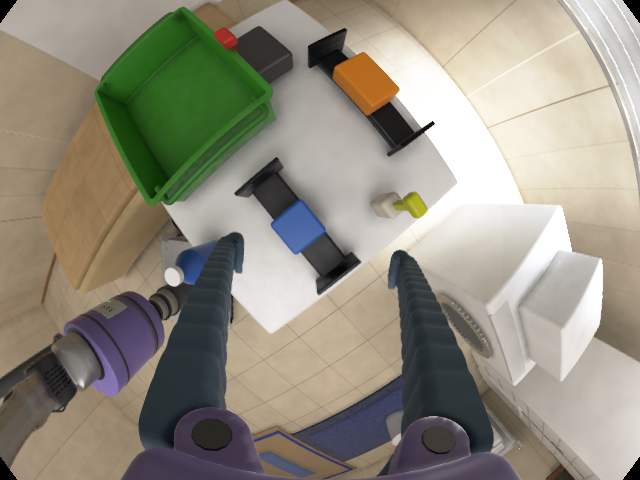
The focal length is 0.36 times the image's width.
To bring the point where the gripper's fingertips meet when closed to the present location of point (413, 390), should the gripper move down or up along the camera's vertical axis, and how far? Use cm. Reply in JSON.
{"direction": "down", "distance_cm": 3.7}

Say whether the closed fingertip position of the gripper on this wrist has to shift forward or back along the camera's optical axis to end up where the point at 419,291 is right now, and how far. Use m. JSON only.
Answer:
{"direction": "back", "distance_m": 0.143}

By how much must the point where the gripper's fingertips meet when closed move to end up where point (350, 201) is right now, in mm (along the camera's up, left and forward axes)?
(121, -80, 274)

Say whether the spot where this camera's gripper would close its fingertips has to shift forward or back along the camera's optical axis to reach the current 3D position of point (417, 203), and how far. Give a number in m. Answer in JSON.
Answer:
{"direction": "forward", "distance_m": 0.058}

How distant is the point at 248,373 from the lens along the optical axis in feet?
5.126

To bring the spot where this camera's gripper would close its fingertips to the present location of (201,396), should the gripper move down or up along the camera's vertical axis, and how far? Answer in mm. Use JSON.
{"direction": "down", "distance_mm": 19}

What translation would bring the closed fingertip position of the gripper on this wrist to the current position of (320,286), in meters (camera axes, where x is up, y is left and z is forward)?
(-0.081, -0.005, 0.217)

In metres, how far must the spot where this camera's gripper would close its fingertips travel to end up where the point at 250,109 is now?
0.322

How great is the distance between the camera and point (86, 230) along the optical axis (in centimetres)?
81.2

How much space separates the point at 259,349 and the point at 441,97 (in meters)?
2.304

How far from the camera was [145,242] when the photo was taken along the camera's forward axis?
1291 millimetres

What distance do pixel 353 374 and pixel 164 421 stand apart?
1.886 meters

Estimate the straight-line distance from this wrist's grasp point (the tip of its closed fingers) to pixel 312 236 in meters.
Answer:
0.194

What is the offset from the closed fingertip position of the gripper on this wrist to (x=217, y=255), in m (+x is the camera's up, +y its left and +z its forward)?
(0.010, 0.090, -0.104)

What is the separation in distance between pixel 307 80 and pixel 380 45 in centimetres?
135.0

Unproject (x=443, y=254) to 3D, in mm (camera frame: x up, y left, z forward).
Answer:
(-78, -663, 1128)

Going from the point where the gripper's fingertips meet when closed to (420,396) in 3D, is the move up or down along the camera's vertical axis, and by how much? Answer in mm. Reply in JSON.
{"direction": "down", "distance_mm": 30}

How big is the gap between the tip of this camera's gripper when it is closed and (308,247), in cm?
25.6

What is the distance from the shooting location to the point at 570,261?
1.767 feet

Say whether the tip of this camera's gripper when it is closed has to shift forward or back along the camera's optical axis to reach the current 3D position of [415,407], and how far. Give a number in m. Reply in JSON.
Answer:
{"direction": "back", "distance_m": 0.239}
